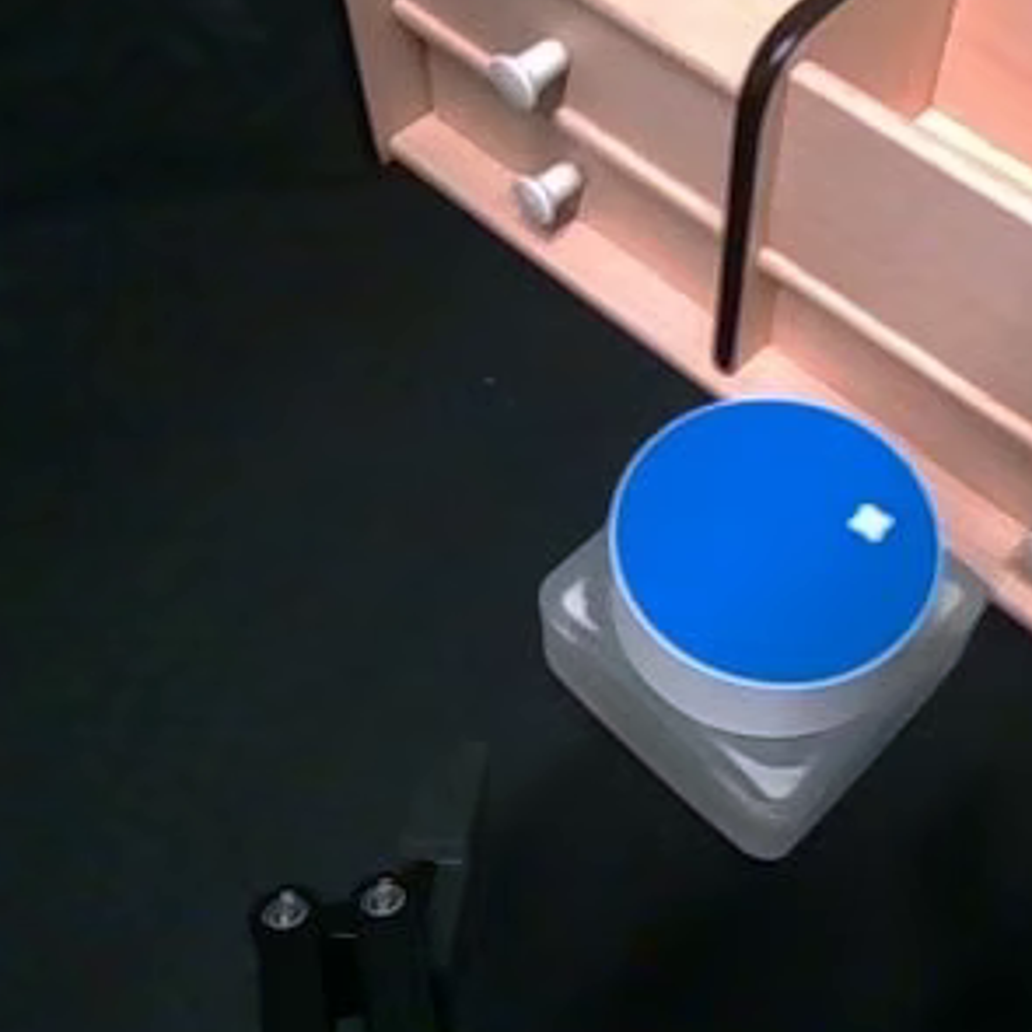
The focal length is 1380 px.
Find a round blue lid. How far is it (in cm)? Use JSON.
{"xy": [771, 522], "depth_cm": 22.2}
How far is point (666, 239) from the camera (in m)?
0.300
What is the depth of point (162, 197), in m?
0.331
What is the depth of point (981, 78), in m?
0.284
